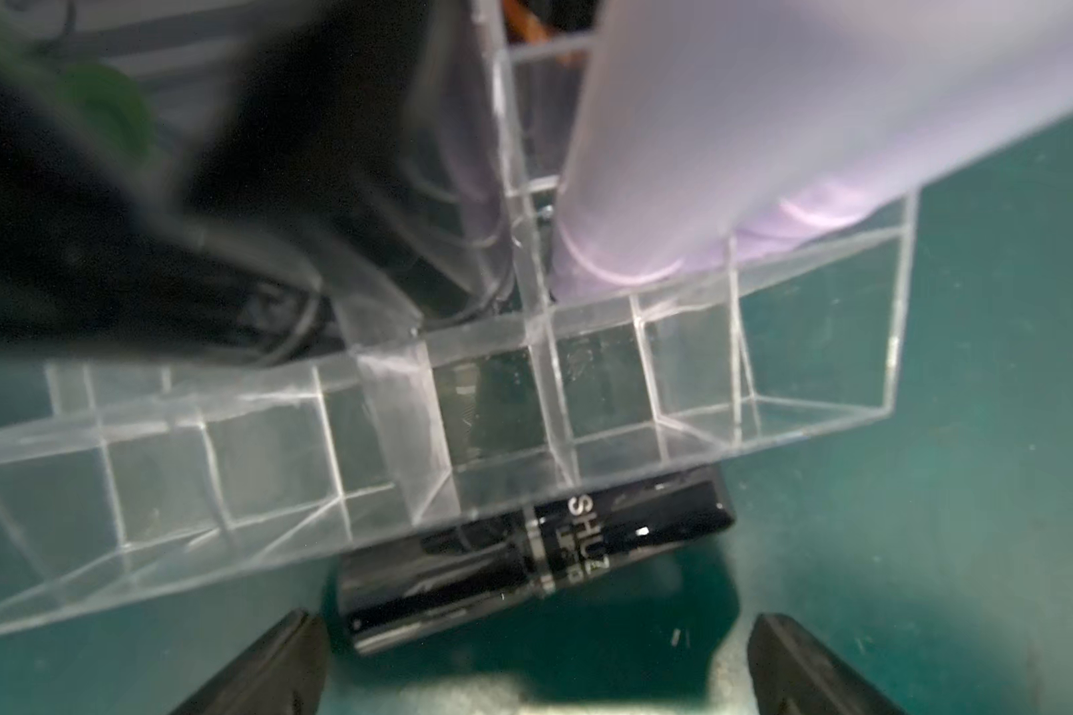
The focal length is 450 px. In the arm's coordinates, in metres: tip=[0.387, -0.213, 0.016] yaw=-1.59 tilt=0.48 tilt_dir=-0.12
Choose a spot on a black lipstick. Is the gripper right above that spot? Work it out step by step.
Black lipstick: at (528, 552)
Spot straight below the gripper: (537, 626)
Error right in the picture ~ -0.002 m
Error up in the picture ~ 0.021 m
Picture right, in the arm's axes = (cos(yaw), sin(yaw)) = (cos(-1.59), sin(-1.59)) = (-0.019, -1.000)
Picture up, in the arm's axes = (-sin(yaw), cos(yaw)) = (1.000, -0.019)
Move = error right * picture right + error up * picture up = -0.002 * (-0.019, -1.000) + 0.021 * (1.000, -0.019) = (0.021, 0.002) m
Target = tip + move = (0.387, -0.213) + (0.021, 0.002) = (0.408, -0.211) m
Distance to move = sqrt(0.021**2 + 0.002**2) = 0.021 m
Lined up (within 0.02 m)? 0.021 >= 0.02, so no
